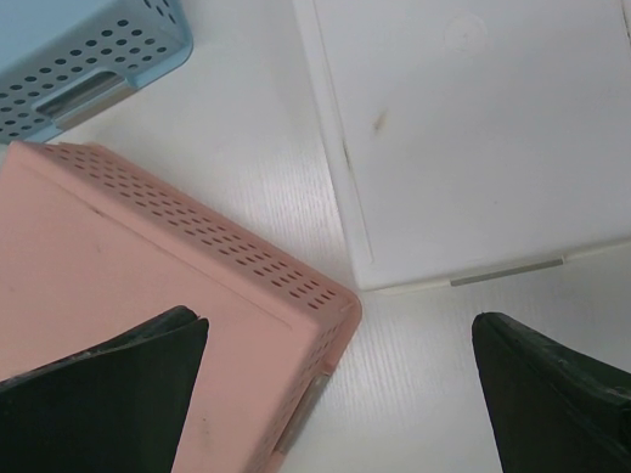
the basket at (89, 246) L-R distance from jaws - left 177 mm
forward gap from the jaw tips along the approach axis to the basket at (89, 246) - 138 mm
